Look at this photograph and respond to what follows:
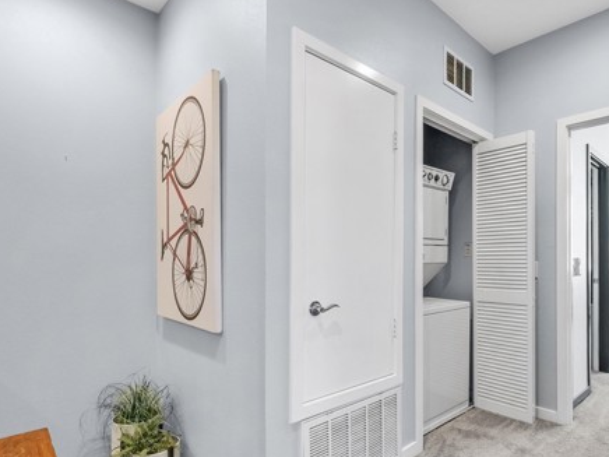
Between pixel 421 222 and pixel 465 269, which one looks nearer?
pixel 421 222

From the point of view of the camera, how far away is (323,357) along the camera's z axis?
73.9 inches

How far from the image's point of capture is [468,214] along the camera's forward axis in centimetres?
320

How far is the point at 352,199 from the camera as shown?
6.70 feet

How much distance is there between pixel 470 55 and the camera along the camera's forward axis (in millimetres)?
2942

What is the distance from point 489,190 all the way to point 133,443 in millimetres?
2858

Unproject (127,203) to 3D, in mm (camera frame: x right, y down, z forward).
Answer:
(-1073, -148, 2654)

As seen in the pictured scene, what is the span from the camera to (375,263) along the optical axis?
6.98 ft

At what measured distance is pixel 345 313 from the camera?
1.98 meters

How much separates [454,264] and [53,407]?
291cm

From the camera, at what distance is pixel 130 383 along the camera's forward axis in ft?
8.56

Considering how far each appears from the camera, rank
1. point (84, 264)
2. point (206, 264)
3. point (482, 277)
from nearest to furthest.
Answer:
point (206, 264), point (84, 264), point (482, 277)

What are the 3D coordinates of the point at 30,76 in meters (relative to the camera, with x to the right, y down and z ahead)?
(-1.44, -0.80, 2.38)

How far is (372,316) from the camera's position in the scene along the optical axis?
6.88 feet

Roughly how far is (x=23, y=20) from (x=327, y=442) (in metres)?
2.69

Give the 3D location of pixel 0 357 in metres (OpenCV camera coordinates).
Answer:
(-1.53, 0.66, 2.23)

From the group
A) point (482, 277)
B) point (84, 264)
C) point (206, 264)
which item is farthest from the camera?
point (482, 277)

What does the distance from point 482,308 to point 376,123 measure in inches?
69.5

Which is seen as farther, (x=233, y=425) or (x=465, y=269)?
(x=465, y=269)

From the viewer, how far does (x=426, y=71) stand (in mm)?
2549

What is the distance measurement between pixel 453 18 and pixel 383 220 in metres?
1.66

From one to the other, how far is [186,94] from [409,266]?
1571 millimetres
